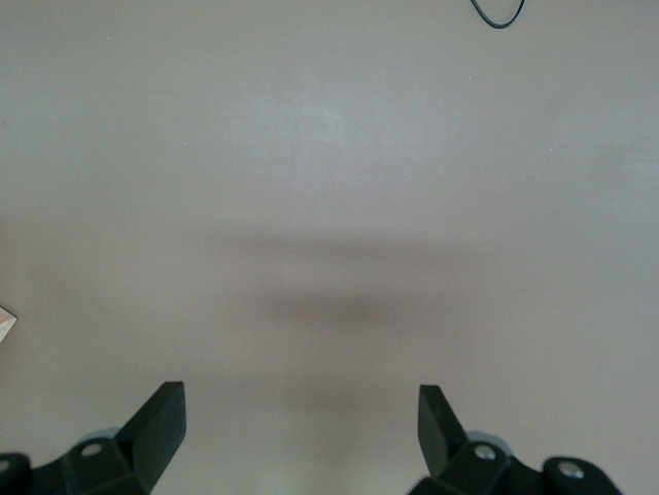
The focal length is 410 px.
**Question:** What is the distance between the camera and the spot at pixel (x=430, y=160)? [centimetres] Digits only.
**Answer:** 55.3

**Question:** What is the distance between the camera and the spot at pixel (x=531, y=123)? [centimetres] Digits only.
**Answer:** 54.7

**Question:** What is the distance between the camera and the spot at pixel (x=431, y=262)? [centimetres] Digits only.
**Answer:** 58.3

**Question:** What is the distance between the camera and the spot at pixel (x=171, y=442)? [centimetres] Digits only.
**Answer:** 13.1

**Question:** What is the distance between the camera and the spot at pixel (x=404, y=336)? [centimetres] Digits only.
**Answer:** 60.5

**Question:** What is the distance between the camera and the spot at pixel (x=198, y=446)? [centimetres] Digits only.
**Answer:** 65.4

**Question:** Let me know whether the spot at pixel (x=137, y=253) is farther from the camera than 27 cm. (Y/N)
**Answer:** Y

